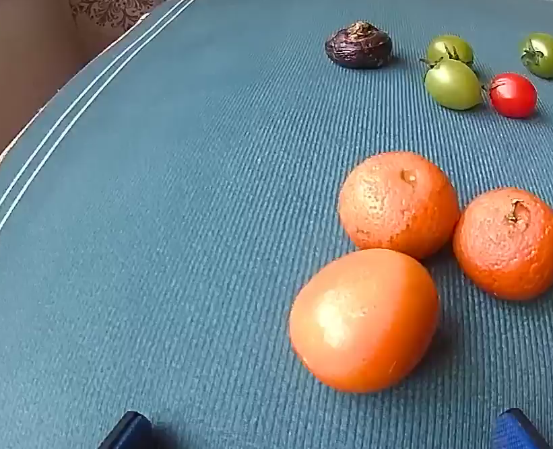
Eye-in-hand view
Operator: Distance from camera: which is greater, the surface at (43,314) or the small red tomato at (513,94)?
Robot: small red tomato at (513,94)
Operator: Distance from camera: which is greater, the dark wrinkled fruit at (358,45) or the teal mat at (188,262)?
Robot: dark wrinkled fruit
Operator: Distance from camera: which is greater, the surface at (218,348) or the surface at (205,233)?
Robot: surface at (205,233)
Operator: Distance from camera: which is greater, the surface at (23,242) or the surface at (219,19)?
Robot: surface at (219,19)
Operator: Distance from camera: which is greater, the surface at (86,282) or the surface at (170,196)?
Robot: surface at (170,196)
